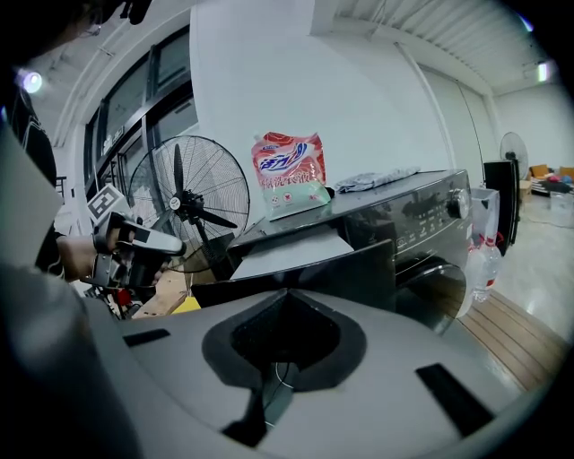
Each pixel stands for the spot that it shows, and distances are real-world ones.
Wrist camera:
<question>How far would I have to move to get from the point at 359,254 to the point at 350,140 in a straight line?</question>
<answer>42.7in</answer>
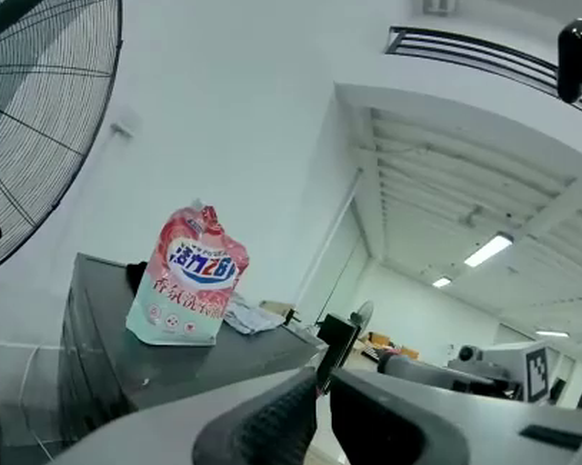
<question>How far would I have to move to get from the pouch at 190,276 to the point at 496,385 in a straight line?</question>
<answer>17.6in</answer>
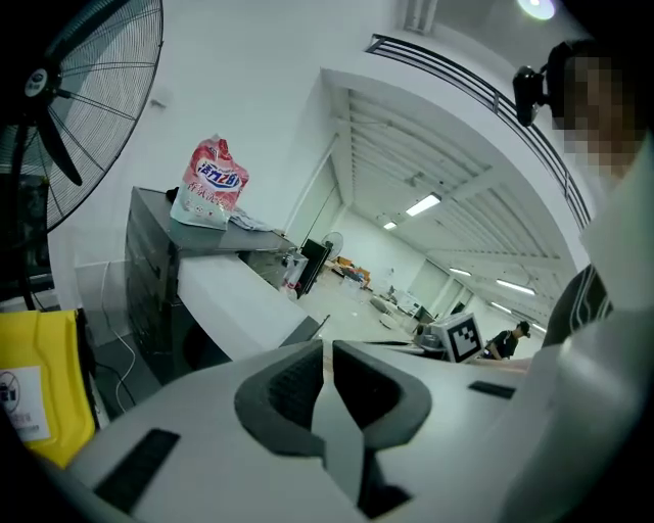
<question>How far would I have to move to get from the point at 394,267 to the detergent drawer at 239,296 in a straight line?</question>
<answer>236.6in</answer>
